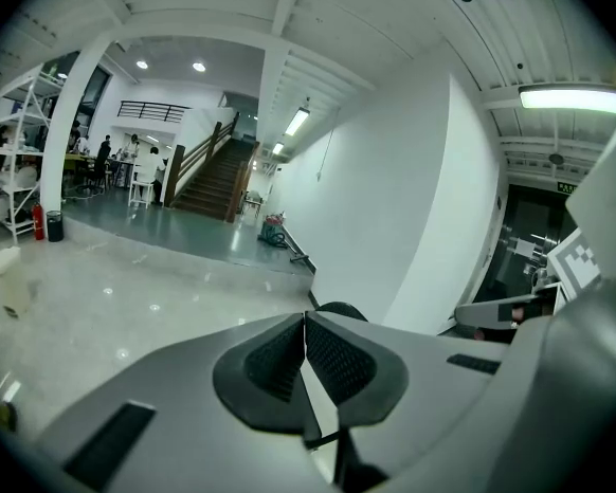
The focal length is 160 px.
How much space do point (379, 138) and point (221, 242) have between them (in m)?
2.192

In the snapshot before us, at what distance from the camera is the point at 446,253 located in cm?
100.2

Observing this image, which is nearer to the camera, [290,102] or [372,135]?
[372,135]

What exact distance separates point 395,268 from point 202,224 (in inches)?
106.87

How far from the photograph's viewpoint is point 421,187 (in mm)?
858

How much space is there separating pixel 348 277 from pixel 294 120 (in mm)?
2745

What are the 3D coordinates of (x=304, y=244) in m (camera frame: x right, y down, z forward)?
(-0.056, -0.024, 2.464)

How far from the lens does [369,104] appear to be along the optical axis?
143.4 centimetres

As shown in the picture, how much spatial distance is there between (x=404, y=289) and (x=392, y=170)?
881 mm

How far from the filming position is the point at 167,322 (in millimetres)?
901

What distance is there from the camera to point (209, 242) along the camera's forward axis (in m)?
1.833

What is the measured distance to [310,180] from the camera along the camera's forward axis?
109.20 inches

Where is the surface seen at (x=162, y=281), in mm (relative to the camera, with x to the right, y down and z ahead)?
(-1392, 369, 1214)

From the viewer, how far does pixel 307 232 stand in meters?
2.437

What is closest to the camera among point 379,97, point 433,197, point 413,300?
point 433,197

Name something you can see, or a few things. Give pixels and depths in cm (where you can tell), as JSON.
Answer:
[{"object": "white metal rack", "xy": [25, 125]}, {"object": "wooden staircase", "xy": [211, 177]}, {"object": "chair", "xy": [340, 308], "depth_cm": 56.2}]

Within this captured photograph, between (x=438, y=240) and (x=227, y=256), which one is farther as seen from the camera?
(x=227, y=256)

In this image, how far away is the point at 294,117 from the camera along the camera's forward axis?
2283 mm
